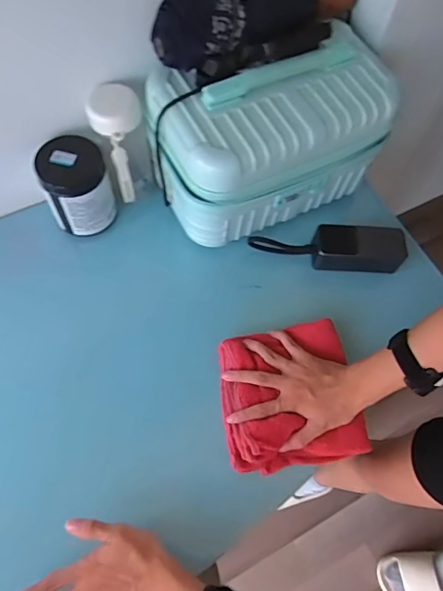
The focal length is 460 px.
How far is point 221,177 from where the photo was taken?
537 millimetres

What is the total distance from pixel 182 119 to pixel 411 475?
0.613 m

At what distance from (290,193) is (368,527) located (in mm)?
984

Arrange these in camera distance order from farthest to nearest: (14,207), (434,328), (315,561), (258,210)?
(315,561), (14,207), (258,210), (434,328)

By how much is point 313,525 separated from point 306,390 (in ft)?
2.587

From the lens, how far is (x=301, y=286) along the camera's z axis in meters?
0.889

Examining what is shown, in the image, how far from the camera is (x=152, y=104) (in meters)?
0.582

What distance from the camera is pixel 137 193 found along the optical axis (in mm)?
697

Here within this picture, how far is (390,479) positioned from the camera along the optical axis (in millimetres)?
725

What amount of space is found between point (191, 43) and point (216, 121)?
9.1 cm

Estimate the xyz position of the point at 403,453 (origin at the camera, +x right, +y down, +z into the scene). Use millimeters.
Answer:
(293, 255, 736)

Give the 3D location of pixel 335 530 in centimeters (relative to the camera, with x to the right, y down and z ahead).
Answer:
(29.6, 60.7, 118.0)

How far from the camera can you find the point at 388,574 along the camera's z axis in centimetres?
113.2

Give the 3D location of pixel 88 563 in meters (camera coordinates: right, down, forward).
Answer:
(-0.141, 0.286, 0.486)

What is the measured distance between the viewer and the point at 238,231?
65.3 cm

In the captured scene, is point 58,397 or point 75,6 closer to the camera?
point 75,6

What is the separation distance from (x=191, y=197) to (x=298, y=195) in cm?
15.3

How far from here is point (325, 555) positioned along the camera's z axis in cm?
116.2

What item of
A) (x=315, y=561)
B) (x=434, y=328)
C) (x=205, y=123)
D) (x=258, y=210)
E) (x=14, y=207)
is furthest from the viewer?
(x=315, y=561)

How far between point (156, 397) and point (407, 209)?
1.033 metres

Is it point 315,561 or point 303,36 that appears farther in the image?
point 315,561

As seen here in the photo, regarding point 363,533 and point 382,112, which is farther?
point 363,533

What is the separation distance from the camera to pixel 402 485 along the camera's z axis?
28.11 inches
